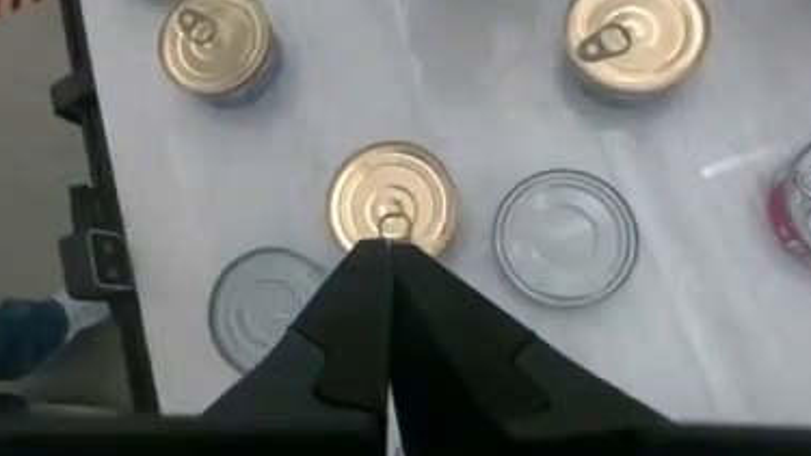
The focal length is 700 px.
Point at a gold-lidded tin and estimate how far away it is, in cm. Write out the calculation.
Pixel: (221, 50)
Opposite edges: (166, 75), (269, 24)
Span in pixels = sqrt((269 - 166)**2 + (75 - 24)**2) = 115 px
True span ~ 8.5 cm
Depth = focal length * true span / span in pixels = 700 * 8.5 / 115 = 51.7 cm
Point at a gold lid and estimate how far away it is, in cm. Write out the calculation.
Pixel: (394, 189)
Opposite edges: (329, 198), (455, 198)
Span in pixels = 455 - 329 = 126 px
True span ~ 8.2 cm
Depth = focal length * true span / span in pixels = 700 * 8.2 / 126 = 45.6 cm
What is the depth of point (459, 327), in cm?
7.5
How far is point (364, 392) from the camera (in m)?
0.061
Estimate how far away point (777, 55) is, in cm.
45.7
